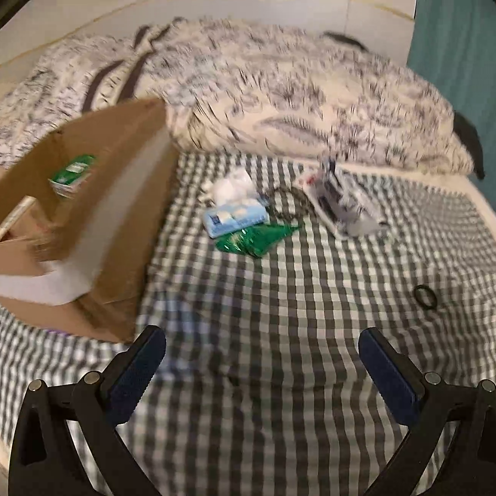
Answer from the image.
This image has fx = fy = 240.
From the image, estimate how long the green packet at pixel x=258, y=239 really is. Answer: 8.9 centimeters
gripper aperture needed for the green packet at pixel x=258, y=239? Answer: 3.4 centimeters
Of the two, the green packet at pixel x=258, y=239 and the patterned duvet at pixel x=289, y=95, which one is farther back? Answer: the patterned duvet
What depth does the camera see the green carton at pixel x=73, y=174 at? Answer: 23.4 centimeters
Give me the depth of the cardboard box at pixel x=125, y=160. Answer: 16.1 centimeters
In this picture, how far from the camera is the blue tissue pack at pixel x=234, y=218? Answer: 26.0 centimeters
